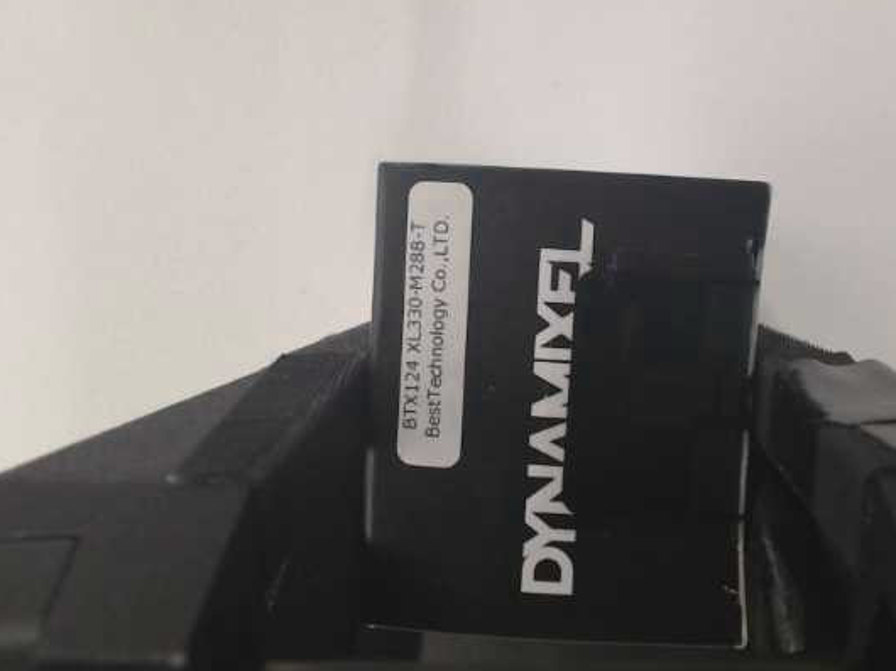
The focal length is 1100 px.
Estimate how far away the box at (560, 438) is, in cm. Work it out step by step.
Real size ≈ 5.6 cm
Opposite edges: (550, 636), (574, 171)
Size in the image = √((574 - 550)² + (636 - 171)²) = 466 px
Depth = focal length · real size / size in the image = 1100 · 5.6 / 466 = 13.2 cm
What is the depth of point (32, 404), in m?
0.227
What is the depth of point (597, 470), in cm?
13.3
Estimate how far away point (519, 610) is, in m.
0.133
